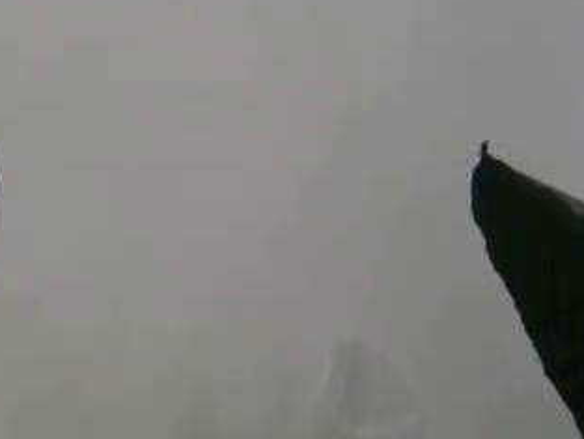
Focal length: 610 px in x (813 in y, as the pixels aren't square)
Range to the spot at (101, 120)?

around 39.8 cm

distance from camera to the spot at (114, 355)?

around 41.6 cm

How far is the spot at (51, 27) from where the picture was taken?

around 39.0 cm

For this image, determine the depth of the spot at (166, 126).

around 39.9 cm

